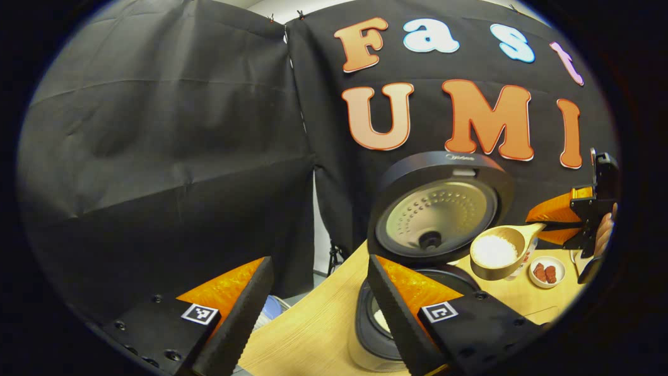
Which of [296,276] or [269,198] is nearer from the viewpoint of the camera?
[269,198]

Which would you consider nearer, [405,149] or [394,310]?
[394,310]

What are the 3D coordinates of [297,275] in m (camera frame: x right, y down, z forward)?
(-0.231, 0.666, 1.220)

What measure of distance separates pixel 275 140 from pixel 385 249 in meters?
0.723

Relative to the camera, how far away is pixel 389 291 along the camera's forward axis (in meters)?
0.099

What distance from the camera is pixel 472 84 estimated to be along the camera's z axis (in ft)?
1.724

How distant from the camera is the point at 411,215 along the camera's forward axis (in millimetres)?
302

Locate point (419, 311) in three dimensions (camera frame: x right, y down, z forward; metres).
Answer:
(0.042, 0.066, 0.072)

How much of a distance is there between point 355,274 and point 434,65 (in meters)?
0.925

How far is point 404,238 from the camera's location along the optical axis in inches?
13.54

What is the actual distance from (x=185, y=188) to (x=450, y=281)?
0.740 meters

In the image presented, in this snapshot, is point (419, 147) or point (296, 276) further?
point (296, 276)

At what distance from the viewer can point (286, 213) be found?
969 mm

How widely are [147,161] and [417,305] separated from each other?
65.8 cm

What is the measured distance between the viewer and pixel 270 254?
927 millimetres

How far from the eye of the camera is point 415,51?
62.1 cm

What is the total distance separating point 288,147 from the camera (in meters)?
0.931

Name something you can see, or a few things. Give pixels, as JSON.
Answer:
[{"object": "wooden spoon", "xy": [498, 252]}, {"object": "open rice cooker", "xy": [370, 338]}]
